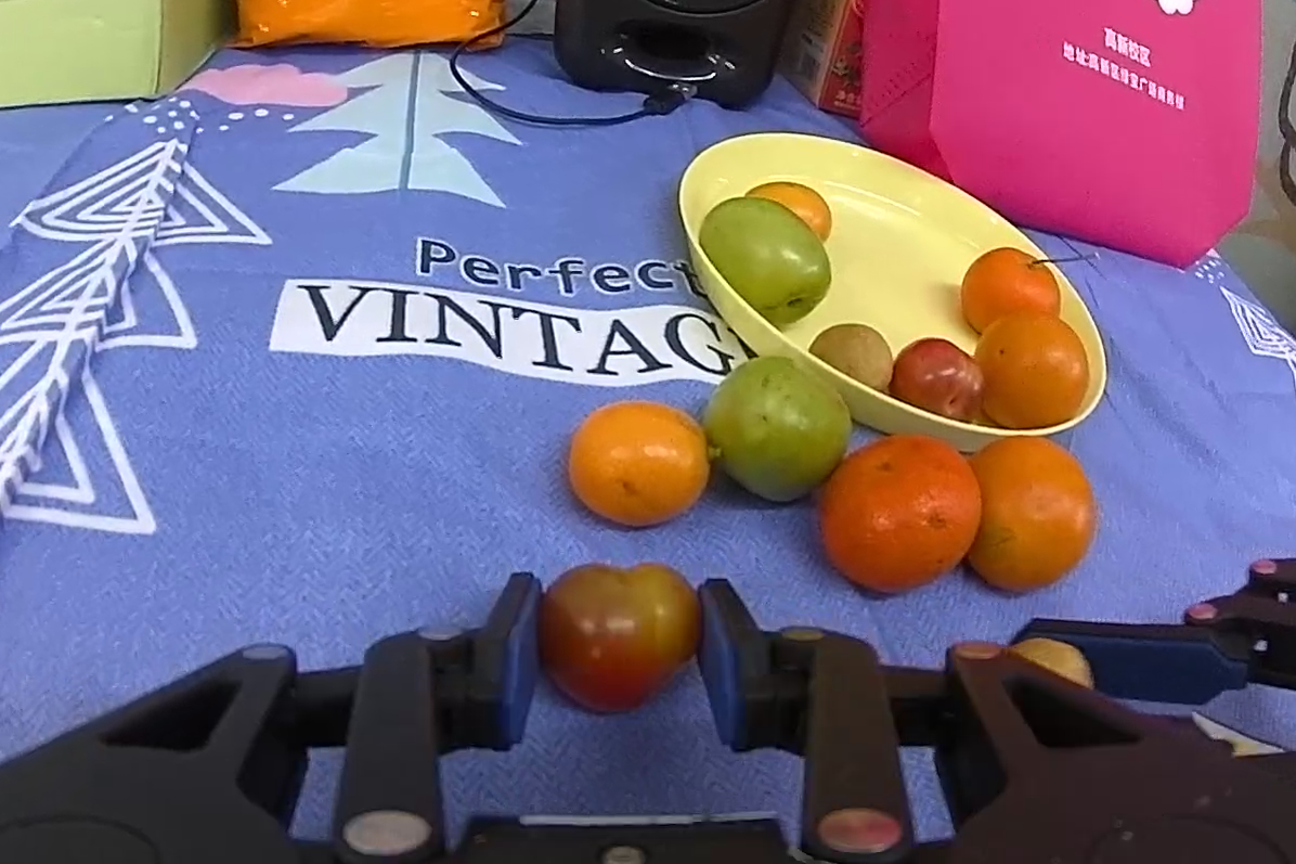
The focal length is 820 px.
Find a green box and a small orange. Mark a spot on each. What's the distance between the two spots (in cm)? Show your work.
Green box: at (111, 1), depth ≈ 27.6 cm
Small orange: at (640, 455), depth ≈ 19.1 cm
Gap across the image ≈ 29.9 cm
Depth gap = 27.6 - 19.1 = 8.5 cm
Distance = sqrt(gap across the image^2 + depth gap^2) = sqrt(29.9^2 + 8.5^2) = 31.1 cm
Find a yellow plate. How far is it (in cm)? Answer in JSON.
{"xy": [905, 241], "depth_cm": 35.1}
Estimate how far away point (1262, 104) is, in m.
0.61
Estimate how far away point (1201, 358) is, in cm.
34.3
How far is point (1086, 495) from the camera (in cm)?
19.4
